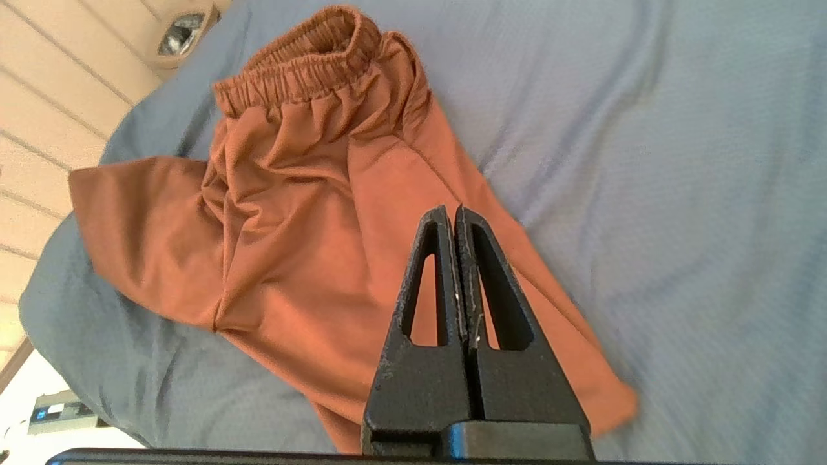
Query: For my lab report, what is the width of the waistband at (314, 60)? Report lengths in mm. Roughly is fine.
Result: 70 millimeters
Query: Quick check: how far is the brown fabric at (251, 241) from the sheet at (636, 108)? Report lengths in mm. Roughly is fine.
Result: 383 millimeters
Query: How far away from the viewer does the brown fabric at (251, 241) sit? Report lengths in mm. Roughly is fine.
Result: 394 millimeters
